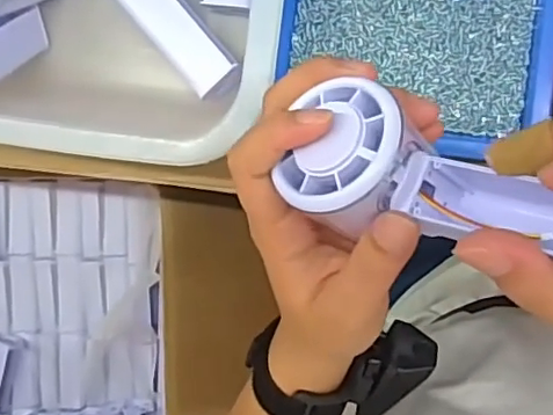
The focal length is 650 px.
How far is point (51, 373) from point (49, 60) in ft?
1.932

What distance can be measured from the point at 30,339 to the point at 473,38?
0.758 metres

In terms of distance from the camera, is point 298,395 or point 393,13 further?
point 393,13

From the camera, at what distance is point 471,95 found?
378 mm

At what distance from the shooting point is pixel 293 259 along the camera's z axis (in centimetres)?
28.3

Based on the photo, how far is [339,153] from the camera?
24.7cm

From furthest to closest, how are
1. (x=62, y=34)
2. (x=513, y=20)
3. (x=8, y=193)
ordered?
1. (x=8, y=193)
2. (x=62, y=34)
3. (x=513, y=20)

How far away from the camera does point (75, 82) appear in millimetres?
456

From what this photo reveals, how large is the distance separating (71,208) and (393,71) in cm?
62.4

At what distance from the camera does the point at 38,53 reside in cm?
44.7

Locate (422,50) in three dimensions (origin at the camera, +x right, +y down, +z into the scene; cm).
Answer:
(8.8, -9.5, 38.4)

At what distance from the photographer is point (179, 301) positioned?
823mm

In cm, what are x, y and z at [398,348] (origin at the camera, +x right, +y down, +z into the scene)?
(6.8, 7.8, 36.0)

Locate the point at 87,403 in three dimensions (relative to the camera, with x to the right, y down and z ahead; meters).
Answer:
(-0.246, 0.259, 0.914)

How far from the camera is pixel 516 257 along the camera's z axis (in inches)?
7.67

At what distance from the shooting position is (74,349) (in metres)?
0.910

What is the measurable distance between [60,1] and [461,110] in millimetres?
273

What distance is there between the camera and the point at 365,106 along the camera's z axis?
250 mm

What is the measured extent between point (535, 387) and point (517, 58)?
19.7cm

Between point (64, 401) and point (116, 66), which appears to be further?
point (64, 401)

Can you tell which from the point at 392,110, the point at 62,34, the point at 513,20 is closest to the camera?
the point at 392,110

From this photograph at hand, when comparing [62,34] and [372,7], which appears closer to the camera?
[372,7]

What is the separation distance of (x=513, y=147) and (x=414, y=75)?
0.184 metres
